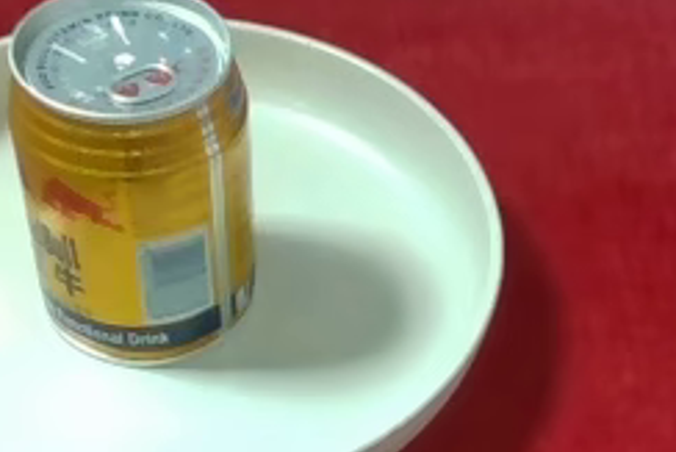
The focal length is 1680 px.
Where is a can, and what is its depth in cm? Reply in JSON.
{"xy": [131, 140], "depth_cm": 43.9}
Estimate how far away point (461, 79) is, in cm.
60.5
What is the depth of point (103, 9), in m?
0.469
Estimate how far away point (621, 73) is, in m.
0.612
